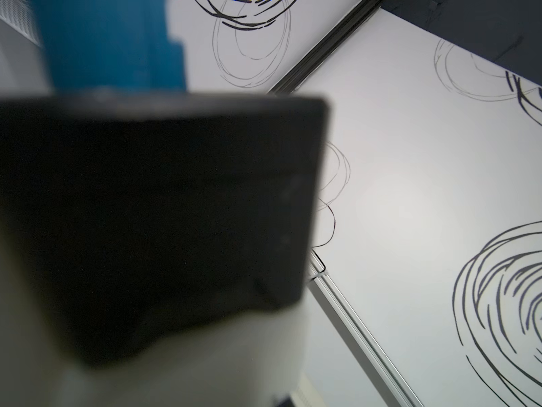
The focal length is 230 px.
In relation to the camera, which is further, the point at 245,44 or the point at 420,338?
the point at 245,44

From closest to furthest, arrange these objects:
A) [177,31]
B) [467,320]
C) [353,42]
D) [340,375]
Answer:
[177,31]
[467,320]
[340,375]
[353,42]

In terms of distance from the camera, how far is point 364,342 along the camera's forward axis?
42.6 cm

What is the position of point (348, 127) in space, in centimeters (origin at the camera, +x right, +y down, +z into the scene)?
(18.5, -17.3, 57.0)

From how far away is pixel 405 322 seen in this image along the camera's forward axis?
0.44 meters

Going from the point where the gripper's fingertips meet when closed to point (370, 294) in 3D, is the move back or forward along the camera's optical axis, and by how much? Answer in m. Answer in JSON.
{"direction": "forward", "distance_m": 0.377}

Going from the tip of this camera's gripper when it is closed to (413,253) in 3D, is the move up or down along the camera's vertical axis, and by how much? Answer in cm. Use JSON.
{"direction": "down", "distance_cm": 4.0}

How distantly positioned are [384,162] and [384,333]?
323 mm

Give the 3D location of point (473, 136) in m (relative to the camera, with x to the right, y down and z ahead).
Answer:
(0.394, -0.123, 0.482)

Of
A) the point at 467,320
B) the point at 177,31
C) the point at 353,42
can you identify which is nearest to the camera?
the point at 177,31

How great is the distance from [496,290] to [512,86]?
1.186 ft

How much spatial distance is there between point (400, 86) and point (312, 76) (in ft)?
0.71

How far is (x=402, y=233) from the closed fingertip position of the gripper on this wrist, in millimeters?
470

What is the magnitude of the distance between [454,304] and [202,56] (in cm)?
63.6

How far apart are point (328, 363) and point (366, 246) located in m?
0.23

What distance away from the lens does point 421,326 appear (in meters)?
0.43

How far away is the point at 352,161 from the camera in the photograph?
547 millimetres

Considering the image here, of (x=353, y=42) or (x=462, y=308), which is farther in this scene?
(x=353, y=42)

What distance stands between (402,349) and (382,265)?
13.8 centimetres

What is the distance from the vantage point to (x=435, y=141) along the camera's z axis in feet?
1.65

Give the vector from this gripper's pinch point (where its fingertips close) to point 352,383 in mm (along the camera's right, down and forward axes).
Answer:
(161, 270, 355)

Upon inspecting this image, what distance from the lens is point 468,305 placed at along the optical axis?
1.390 feet

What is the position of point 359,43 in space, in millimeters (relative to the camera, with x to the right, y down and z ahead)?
(226, -388, 611)

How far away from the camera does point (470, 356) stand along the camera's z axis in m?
0.41

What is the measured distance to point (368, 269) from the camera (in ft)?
1.59

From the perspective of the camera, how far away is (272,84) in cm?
60.6

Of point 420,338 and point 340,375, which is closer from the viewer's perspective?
point 420,338
